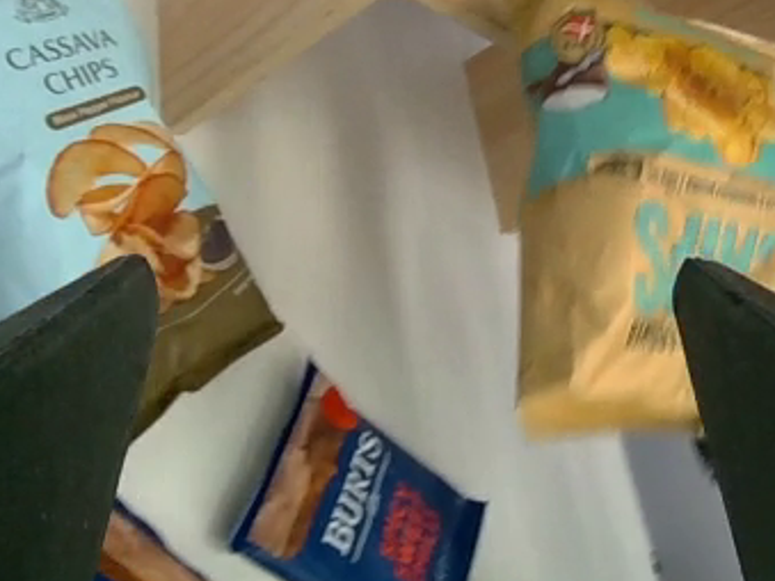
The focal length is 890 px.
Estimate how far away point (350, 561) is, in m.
0.538
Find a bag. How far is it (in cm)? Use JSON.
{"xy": [666, 163], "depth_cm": 44.7}
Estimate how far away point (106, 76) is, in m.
0.461
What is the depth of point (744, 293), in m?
0.126
